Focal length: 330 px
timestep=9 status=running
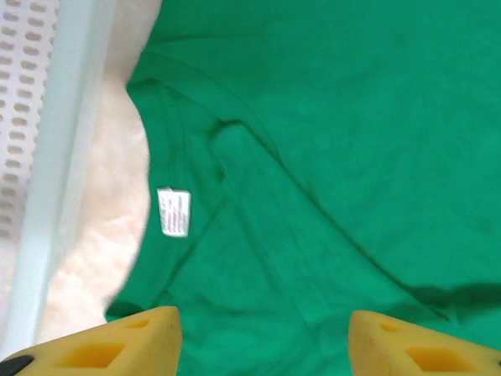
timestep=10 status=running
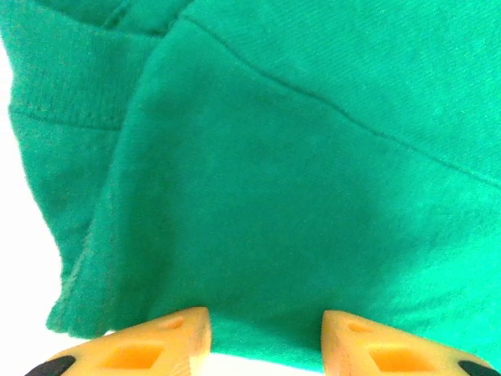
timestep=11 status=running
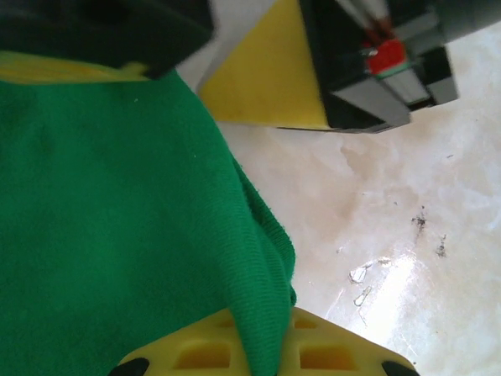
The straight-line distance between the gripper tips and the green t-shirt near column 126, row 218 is 3.1 inches.
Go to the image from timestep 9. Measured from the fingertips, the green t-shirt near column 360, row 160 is 6.8 inches away.
